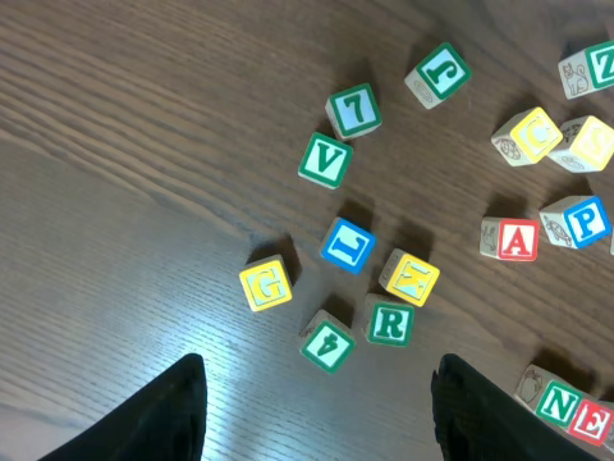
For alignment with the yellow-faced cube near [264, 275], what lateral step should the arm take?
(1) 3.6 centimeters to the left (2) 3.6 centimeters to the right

1

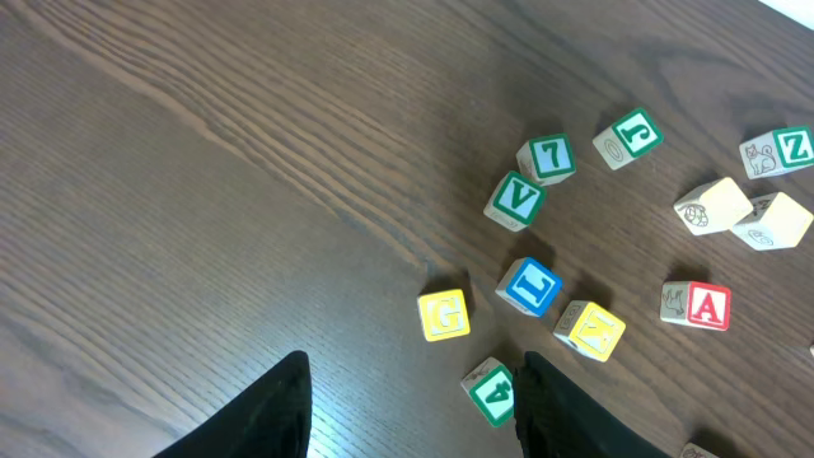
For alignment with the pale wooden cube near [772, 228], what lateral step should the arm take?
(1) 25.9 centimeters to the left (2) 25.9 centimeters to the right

2

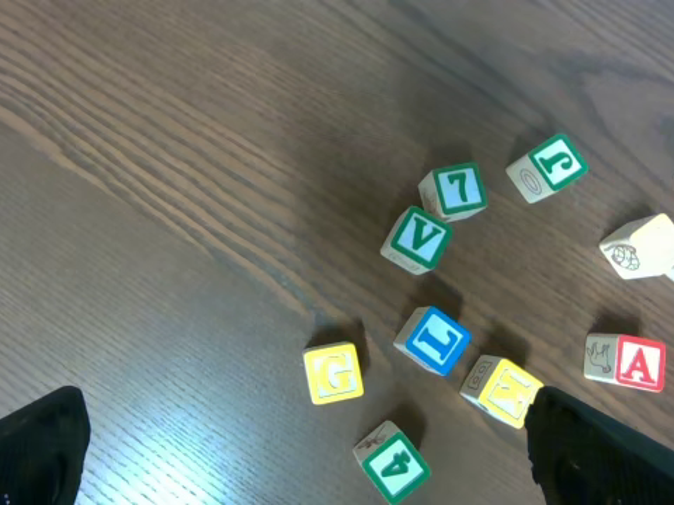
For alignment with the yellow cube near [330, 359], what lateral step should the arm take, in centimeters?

1.6 centimeters to the right.

